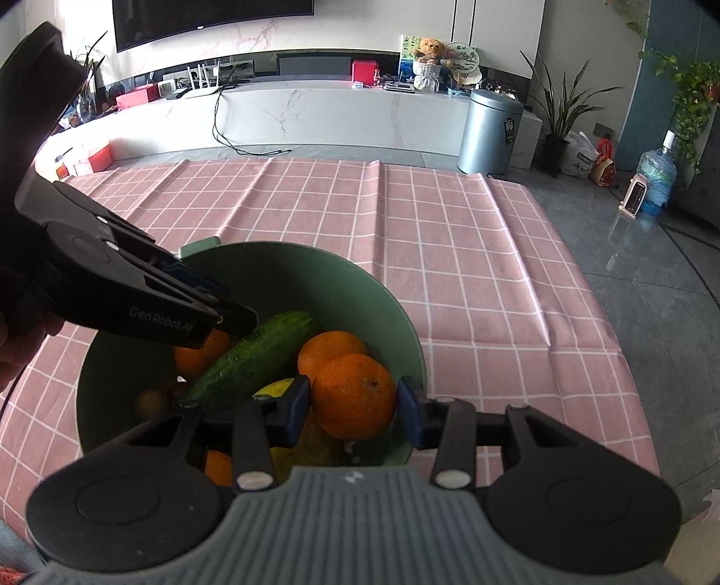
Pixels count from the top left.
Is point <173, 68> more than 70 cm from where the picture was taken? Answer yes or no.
yes
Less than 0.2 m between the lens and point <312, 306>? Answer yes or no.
no
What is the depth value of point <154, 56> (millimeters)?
Somewhere near 1333 mm.
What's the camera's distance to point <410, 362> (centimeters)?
Around 17.6 cm.
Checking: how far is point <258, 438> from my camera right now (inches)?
2.8 in, roughly.
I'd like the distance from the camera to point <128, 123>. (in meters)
1.421 m or so.
